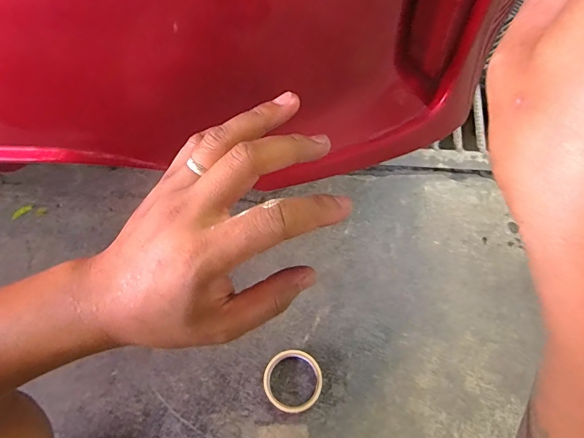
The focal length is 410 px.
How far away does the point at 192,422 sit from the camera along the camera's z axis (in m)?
0.645

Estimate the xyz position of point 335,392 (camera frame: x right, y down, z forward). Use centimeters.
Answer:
(6.8, 27.5, 65.5)

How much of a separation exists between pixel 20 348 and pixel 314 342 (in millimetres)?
521

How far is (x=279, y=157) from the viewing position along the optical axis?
22.0 cm

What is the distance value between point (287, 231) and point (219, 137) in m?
0.067

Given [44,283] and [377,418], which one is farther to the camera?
[377,418]

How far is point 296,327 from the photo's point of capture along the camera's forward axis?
709 mm

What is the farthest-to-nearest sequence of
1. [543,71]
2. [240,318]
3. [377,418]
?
1. [377,418]
2. [240,318]
3. [543,71]

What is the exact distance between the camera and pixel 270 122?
0.764 ft

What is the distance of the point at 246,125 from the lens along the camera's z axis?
0.749 ft

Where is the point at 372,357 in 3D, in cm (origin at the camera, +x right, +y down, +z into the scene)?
(13.2, 22.7, 67.8)

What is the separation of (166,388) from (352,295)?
0.347 meters

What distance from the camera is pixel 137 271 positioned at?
0.223 m

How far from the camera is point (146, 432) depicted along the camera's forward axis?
645 mm

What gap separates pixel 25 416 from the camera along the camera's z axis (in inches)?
14.44

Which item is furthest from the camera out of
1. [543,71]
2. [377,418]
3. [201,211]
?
[377,418]

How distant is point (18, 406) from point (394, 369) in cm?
51.9

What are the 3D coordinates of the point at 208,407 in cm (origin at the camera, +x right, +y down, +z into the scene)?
(-13.4, 30.0, 65.4)

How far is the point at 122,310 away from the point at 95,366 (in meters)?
0.570

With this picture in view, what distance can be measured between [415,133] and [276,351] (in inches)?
18.06

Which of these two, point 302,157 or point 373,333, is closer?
point 302,157

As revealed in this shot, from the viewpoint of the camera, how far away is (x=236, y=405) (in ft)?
2.146

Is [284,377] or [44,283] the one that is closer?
[44,283]
